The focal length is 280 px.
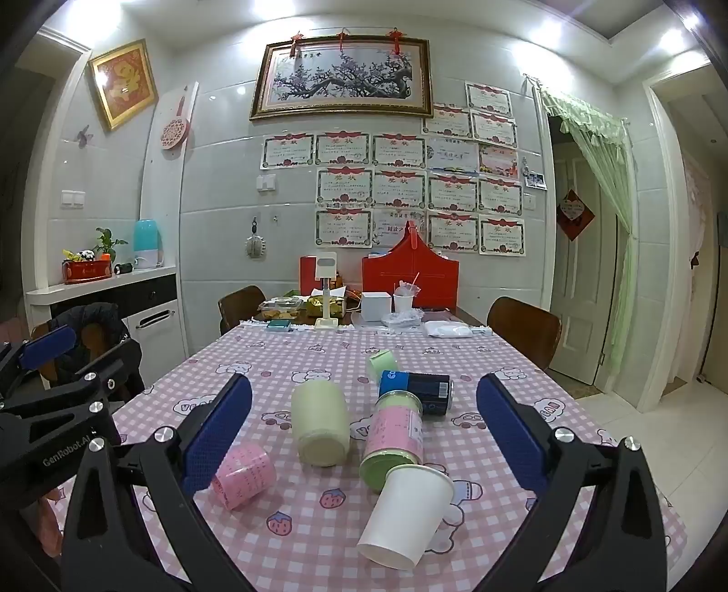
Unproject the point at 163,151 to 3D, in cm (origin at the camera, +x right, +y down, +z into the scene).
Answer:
(-122.5, -89.3, 122.9)

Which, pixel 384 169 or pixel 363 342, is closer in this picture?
pixel 363 342

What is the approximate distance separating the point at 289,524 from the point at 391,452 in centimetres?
13.4

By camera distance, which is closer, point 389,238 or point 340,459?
point 340,459

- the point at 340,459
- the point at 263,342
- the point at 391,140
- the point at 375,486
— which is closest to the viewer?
the point at 375,486

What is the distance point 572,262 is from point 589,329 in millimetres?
562

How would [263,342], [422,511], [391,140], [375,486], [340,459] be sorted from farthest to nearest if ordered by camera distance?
1. [391,140]
2. [263,342]
3. [340,459]
4. [375,486]
5. [422,511]

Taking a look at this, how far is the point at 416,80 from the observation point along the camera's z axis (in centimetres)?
117.5

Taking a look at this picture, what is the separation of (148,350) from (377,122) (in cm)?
167.2

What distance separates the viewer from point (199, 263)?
1.394m

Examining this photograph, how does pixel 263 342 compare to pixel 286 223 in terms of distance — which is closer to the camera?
pixel 263 342

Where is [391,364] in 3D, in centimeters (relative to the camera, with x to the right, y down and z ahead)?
(5.5, 12.8, 52.3)

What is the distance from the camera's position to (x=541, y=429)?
0.068 metres

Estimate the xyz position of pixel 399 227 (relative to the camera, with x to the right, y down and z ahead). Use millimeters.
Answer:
(177, -338, 1345)

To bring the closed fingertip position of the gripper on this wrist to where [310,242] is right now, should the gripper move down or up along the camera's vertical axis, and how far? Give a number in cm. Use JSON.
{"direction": "up", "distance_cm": 30.7}

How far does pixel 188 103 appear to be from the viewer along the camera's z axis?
1.176 metres

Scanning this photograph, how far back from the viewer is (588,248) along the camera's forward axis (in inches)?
66.37

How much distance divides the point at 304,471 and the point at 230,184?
1.457 meters

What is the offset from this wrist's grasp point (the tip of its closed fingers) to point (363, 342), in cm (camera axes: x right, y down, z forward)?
(0.1, 8.8, 63.5)

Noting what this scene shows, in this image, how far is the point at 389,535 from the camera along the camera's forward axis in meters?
0.161

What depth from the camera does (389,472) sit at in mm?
237

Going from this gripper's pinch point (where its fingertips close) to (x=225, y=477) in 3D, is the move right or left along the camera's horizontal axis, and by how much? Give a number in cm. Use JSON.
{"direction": "left", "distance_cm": 13.4}

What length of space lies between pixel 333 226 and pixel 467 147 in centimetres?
82.5

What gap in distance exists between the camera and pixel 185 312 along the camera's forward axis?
1.448 metres

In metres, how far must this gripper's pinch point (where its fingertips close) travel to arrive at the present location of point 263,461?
0.209

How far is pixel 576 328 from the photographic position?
1.844m

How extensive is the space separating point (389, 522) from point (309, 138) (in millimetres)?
1512
